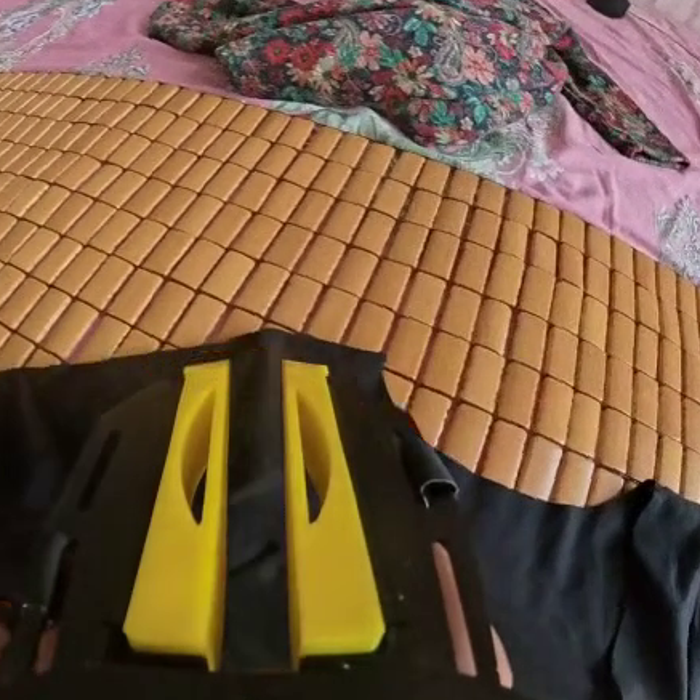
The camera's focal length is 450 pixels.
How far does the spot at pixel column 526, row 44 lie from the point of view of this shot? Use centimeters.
37.4 centimeters

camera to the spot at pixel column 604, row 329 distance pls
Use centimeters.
28.4 centimeters

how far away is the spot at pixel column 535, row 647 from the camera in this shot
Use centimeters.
18.1 centimeters

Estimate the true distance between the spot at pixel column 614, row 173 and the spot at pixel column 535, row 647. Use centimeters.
39.3 centimeters

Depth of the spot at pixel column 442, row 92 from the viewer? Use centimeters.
33.8 centimeters

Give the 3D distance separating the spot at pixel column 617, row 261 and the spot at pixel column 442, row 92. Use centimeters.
19.1 centimeters

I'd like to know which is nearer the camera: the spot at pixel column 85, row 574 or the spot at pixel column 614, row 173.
The spot at pixel column 85, row 574

